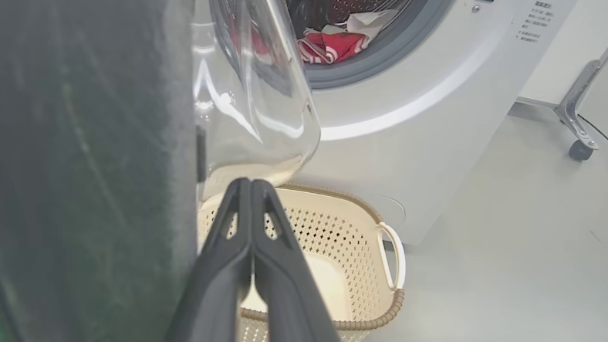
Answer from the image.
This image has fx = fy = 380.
* **the spot at (444,227) distance from viewpoint:** 843 millimeters
* **distance between the spot at (336,80) and the spot at (444,227):** 489 millimeters
* **the spot at (336,80) camera depth:** 490 millimeters
* **extra depth of the spot at (486,319) over the spot at (457,11):** 267 millimeters
* **which farther the spot at (560,120) or the spot at (475,305):** the spot at (560,120)
